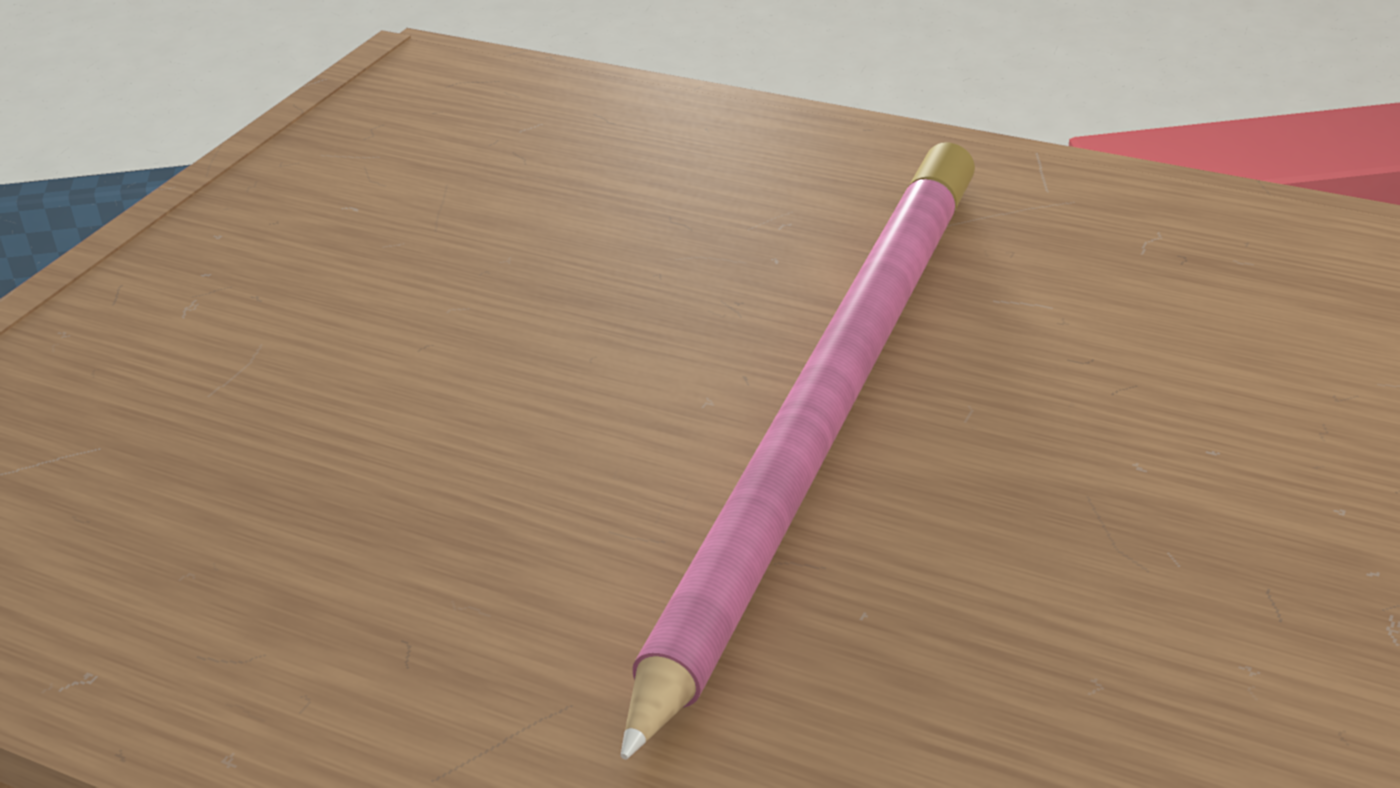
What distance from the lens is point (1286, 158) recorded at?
5.373 ft

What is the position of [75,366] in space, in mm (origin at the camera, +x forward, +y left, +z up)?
(257, 88, 4)

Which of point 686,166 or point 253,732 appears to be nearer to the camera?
point 253,732

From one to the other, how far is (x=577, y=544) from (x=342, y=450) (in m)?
0.038

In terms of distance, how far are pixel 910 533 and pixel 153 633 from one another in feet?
0.293

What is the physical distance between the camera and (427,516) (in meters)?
0.226

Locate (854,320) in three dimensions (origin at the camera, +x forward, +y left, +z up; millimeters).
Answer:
(242, -20, 10)

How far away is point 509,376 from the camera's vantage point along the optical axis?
9.82 inches

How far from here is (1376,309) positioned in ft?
0.825

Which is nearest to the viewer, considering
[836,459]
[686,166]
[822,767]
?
[822,767]

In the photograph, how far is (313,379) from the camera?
25.1 centimetres

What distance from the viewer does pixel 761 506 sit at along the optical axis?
21.2 centimetres

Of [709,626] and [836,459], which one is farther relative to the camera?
[836,459]

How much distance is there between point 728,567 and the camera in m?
0.204

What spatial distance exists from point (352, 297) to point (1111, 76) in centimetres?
326.8

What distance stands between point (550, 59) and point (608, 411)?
0.108m

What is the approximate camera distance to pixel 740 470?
230mm

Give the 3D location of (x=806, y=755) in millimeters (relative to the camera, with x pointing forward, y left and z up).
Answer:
(191, -11, -38)

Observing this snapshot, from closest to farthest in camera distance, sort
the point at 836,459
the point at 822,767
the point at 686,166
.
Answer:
the point at 822,767, the point at 836,459, the point at 686,166

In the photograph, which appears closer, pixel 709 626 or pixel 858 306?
pixel 709 626

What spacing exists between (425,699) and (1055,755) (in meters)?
0.068

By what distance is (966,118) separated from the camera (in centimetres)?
327.9

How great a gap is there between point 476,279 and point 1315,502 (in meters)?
0.122
